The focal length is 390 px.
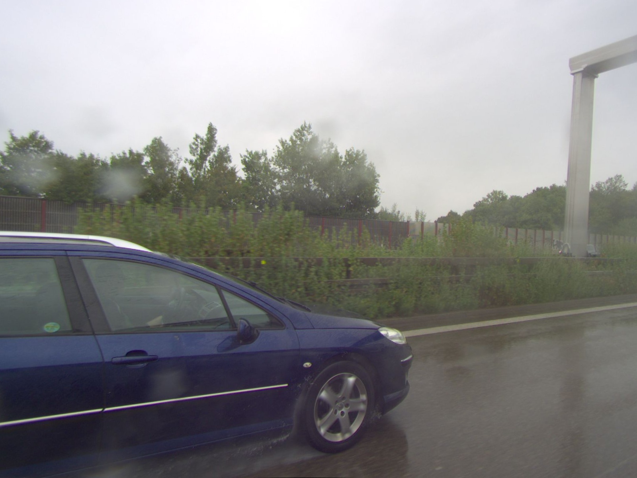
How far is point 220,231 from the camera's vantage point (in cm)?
666

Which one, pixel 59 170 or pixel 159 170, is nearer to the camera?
pixel 59 170

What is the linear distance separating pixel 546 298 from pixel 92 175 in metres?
26.4

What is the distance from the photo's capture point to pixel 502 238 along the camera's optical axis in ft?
36.7

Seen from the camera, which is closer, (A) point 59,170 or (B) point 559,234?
(B) point 559,234

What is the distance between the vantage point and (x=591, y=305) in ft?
33.1

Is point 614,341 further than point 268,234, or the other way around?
point 614,341

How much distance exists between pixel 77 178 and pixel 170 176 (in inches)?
231

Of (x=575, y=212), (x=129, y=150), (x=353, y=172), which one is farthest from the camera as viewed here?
(x=353, y=172)

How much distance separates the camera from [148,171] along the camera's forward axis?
28.3 metres

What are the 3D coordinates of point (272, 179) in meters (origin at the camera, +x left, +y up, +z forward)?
(4.01, 4.91, 33.72)

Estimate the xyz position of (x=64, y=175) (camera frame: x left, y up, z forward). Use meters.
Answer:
(15.42, 3.71, 23.41)

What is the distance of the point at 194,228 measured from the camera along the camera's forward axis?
6.57m

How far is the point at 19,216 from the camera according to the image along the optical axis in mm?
21960

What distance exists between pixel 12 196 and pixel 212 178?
1280 cm

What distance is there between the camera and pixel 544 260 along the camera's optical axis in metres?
11.4

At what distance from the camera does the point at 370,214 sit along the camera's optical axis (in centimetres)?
4059

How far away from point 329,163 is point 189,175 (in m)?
11.7

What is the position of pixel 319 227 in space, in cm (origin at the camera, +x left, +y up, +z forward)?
(-1, 23, 818)

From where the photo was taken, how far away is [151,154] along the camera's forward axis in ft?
92.1

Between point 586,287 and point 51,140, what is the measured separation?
30.7 meters

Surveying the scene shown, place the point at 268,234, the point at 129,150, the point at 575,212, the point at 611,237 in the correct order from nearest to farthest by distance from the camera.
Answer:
the point at 268,234
the point at 575,212
the point at 611,237
the point at 129,150

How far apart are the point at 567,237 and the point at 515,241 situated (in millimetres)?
3315
